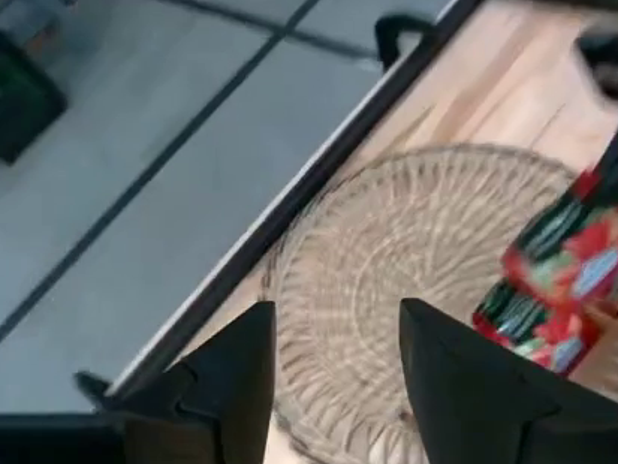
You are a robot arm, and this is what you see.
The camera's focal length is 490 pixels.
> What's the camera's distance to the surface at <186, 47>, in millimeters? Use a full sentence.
The surface at <186, 47> is at a depth of 2392 millimeters.
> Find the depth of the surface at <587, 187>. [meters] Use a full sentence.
From where the picture was taken, the surface at <587, 187> is about 0.250 meters away.
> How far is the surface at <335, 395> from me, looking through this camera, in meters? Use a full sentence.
In camera coordinates, the surface at <335, 395> has a depth of 0.447 meters.
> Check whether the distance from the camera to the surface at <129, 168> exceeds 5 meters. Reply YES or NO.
NO
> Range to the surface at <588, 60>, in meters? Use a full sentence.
The surface at <588, 60> is at a depth of 0.311 meters.
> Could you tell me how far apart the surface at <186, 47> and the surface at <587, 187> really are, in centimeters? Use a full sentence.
A string stretched from the surface at <186, 47> to the surface at <587, 187> would measure 243.8 centimeters.
